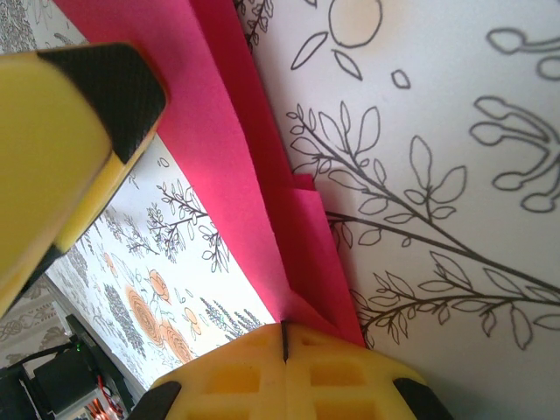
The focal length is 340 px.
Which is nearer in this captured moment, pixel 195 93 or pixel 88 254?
pixel 195 93

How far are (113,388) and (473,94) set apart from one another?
18.55 inches

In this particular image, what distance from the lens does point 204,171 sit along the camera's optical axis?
0.286 ft

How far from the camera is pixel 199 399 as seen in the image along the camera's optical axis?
57 mm

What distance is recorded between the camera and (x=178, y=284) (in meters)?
0.142

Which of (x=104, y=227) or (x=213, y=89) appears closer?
(x=213, y=89)

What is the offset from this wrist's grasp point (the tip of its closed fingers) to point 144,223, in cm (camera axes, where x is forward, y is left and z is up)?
(5.0, 5.9, 3.0)

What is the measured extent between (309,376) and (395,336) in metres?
0.019

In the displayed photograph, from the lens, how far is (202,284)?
0.124 meters

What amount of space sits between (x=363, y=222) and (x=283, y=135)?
0.077 feet

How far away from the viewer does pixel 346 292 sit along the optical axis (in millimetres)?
70

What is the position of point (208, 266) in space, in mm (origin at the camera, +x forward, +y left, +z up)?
(115, 25, -19)

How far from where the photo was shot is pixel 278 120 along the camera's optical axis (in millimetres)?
68

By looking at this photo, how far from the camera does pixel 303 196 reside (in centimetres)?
6.7

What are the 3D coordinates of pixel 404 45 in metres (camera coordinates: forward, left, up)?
(0.046, -0.017, 0.023)

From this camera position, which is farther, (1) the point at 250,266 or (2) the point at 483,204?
(1) the point at 250,266

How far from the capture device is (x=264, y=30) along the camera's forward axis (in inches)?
2.44

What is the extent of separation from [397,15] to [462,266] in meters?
0.038

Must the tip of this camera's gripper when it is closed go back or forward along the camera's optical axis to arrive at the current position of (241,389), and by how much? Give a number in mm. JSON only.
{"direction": "back", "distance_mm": 24}

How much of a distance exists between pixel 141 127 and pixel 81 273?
28.4 cm

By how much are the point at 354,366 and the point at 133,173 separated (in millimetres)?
106

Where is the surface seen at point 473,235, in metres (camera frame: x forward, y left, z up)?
(0.049, -0.028, -0.004)

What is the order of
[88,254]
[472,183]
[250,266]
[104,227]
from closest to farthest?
[472,183], [250,266], [104,227], [88,254]

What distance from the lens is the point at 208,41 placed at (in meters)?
0.063

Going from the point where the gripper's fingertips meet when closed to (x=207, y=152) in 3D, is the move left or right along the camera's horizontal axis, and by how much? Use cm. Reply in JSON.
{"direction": "left", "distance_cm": 1.9}

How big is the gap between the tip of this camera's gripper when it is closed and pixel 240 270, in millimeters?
24

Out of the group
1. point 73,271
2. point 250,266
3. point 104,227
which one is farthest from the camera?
point 73,271
